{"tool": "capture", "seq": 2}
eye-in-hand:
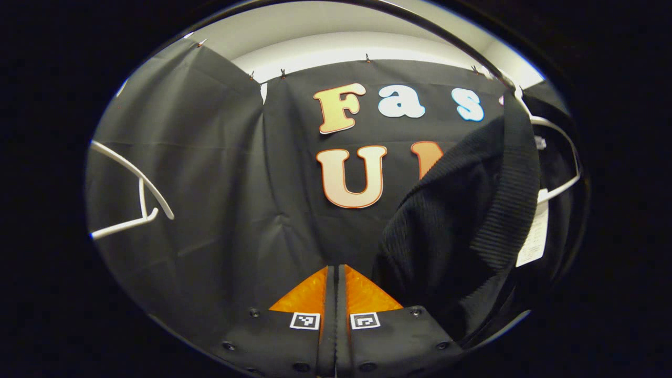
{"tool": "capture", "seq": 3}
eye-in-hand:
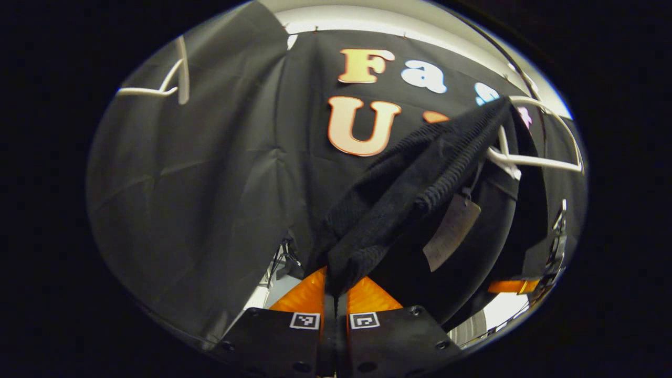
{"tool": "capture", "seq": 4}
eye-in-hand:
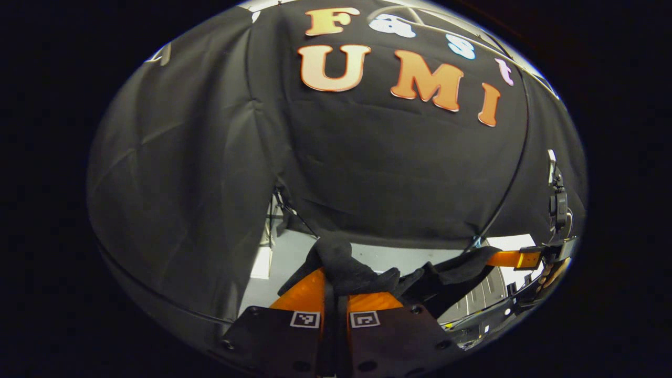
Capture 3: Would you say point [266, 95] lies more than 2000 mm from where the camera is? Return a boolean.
False
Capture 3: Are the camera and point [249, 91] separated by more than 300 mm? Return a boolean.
True
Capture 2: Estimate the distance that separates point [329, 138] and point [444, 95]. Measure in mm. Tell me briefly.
It comes to 770 mm.
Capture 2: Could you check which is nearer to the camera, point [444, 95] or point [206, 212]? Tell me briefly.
Point [206, 212] is in front.
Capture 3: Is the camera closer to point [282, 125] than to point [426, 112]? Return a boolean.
False
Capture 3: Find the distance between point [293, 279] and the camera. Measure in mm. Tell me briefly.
Estimated at 1154 mm.
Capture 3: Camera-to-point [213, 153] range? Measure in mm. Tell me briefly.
Depth: 490 mm.
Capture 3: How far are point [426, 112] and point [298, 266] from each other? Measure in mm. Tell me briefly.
About 1431 mm.
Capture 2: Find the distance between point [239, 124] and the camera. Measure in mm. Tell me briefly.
Depth: 738 mm.
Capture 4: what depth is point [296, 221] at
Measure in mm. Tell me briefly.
About 1281 mm.
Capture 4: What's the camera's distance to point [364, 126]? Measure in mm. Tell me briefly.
I'd say 776 mm.
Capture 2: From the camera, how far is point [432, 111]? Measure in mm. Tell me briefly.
The camera is 698 mm from point [432, 111].
